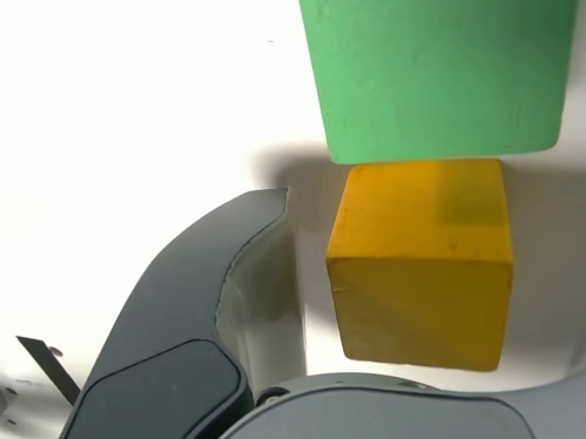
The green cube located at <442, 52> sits 7.1 cm from the camera.
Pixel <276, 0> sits 11.2 cm from the camera.
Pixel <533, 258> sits 14.1 cm from the camera.
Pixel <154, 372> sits 7.0 cm from the camera.
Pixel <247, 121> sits 13.6 cm from the camera.
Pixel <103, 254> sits 19.4 cm from the camera.
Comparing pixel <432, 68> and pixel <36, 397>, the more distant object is pixel <36, 397>.
